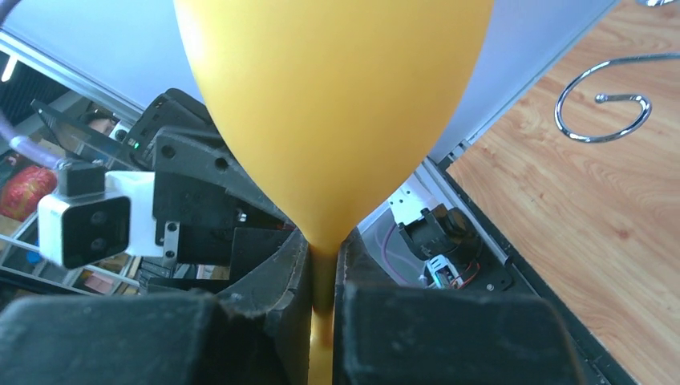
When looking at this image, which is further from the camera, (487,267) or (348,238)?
(487,267)

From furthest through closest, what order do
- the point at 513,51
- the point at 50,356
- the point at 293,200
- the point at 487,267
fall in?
1. the point at 513,51
2. the point at 487,267
3. the point at 293,200
4. the point at 50,356

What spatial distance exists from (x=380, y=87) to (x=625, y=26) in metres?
0.76

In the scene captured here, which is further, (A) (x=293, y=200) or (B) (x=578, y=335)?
(B) (x=578, y=335)

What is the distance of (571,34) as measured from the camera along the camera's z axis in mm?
724

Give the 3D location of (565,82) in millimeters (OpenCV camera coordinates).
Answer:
(428, -202, 637)

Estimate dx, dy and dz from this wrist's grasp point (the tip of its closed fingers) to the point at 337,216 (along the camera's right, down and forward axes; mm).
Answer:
(6, -11, -50)

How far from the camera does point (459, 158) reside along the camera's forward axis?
75.8 centimetres

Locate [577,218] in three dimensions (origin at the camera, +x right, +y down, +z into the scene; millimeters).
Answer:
(356, 41, 504)

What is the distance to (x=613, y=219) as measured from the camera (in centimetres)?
46.6

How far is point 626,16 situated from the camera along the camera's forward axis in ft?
1.99

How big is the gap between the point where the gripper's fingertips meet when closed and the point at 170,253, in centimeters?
13.9

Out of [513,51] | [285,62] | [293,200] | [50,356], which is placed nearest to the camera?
[50,356]

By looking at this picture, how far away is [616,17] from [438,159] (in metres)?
0.42

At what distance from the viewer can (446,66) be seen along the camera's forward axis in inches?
3.13

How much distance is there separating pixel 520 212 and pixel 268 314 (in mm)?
610

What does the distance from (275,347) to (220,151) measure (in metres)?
0.14

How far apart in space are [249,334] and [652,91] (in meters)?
0.69

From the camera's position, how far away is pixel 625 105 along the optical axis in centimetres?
53.1

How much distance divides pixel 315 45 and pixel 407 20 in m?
0.02

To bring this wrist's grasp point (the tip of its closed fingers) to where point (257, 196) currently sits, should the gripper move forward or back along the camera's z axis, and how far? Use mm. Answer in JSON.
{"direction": "forward", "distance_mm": 36}

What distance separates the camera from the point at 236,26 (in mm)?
73

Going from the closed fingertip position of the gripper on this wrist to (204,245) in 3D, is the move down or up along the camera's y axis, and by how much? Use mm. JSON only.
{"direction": "down", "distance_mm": 20}

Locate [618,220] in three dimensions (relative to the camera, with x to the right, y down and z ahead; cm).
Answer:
(38.2, 4.1, 46.1)

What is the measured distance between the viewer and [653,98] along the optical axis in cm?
50.3

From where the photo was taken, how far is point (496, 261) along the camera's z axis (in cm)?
56.0

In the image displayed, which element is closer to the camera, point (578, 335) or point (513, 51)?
point (578, 335)
